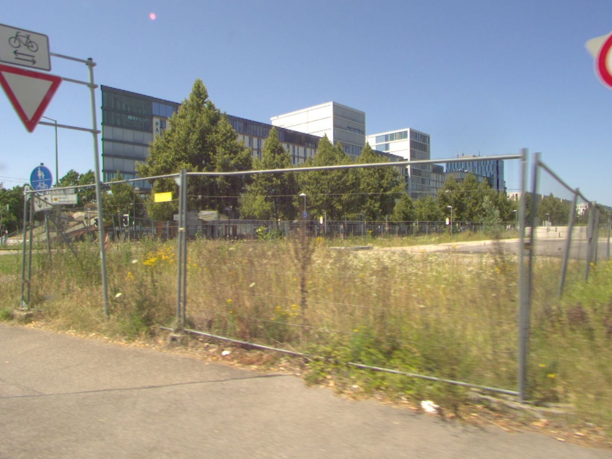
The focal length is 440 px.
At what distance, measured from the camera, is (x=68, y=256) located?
7.96 m

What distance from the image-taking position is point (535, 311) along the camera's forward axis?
553 cm

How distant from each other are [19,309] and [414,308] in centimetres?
611

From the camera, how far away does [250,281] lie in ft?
16.3

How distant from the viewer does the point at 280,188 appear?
49.6 metres

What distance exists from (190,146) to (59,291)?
101 feet

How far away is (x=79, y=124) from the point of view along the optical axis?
18.9 feet

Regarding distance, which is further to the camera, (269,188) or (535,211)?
(269,188)

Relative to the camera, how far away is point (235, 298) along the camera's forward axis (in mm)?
4693

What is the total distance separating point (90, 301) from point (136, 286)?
0.96 m

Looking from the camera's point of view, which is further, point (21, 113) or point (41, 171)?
point (41, 171)

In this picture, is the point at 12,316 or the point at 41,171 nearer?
the point at 12,316

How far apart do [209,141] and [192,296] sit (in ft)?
107

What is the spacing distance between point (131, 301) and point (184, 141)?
3191cm

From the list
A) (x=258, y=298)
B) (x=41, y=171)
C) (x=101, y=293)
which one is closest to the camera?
(x=258, y=298)

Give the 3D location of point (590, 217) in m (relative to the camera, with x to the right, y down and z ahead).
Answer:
(7.95, -0.33, 12.95)

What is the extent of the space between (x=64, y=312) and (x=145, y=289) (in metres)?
1.21

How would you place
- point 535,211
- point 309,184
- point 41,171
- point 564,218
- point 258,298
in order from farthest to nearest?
point 309,184 → point 41,171 → point 564,218 → point 535,211 → point 258,298

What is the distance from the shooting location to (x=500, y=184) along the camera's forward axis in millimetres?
3853

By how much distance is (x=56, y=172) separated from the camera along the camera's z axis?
102 ft

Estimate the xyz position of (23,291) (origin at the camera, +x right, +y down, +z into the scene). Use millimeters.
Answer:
(-4737, 999, 6921)

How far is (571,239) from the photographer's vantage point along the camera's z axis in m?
9.21

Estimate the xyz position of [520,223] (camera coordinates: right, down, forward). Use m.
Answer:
(2.22, -0.06, 4.74)
